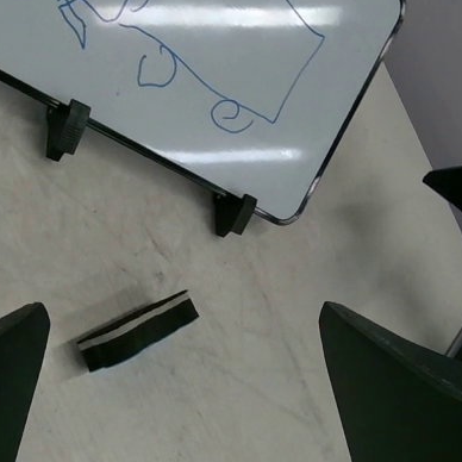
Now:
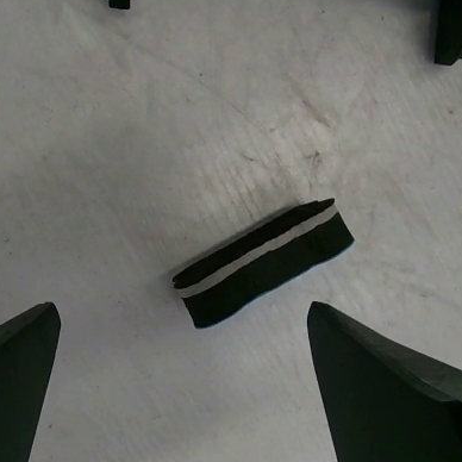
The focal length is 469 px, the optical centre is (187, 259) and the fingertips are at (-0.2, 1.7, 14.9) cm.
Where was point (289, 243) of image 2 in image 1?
[166, 311]
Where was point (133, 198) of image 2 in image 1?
[46, 282]
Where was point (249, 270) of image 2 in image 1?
[144, 326]
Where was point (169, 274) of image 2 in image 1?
[69, 342]
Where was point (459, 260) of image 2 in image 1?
[238, 351]
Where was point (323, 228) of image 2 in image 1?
[184, 304]
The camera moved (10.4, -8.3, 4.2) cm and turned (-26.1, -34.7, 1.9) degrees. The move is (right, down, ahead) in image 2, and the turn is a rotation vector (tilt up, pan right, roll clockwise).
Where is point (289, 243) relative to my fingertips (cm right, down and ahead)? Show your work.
Match in image 1: (166, 311)
Lens distortion: small
With the camera's turn undone = (166, 311) rotated by (26.1, 34.7, -1.9) degrees = (495, 66)
Shift in x = 495 - 289 = 206 px
Pixels from centre = 495 - 187 = 308 px
Depth = (focal length * move right - pixels from centre * move ahead) / shift = (469 * 10.4 - 308 * 4.2) / 206 = (4877.6 - 1293.6) / 206 = 3584 / 206 = 17.4 cm
Right of the camera = (x - centre x) * depth / focal length = (289 - 187) * 17.4 / 469 = 3.8 cm
Down from the camera = (y - centre y) * depth / focal length = (243 - 259) * 17.4 / 469 = -0.6 cm
From the fingertips = (right, down, depth) - fingertips = (3.8, -0.6, 17.4) - (-0.2, 1.7, 14.9) = (4.0, -2.3, 2.5) cm
Would closing now pinch that exact spot? no
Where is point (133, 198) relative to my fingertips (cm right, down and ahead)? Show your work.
Match in image 1: (46, 282)
Lens distortion: small
With the camera's turn undone = (46, 282) rotated by (26.1, 34.7, -1.9) degrees = (342, 49)
Shift in x = 342 - 133 = 209 px
Pixels from centre = 342 - 187 = 155 px
Depth = (focal length * move right - pixels from centre * move ahead) / shift = (469 * 10.4 - 155 * 4.2) / 209 = (4877.6 - 651) / 209 = 4226.6 / 209 = 20.2 cm
Right of the camera = (x - centre x) * depth / focal length = (133 - 187) * 20.2 / 469 = -2.3 cm
Down from the camera = (y - centre y) * depth / focal length = (198 - 259) * 20.2 / 469 = -2.6 cm
From the fingertips = (right, down, depth) - fingertips = (-2.3, -2.6, 20.2) - (-0.2, 1.7, 14.9) = (-2.1, -4.3, 5.3) cm
Would closing now pinch that exact spot? no
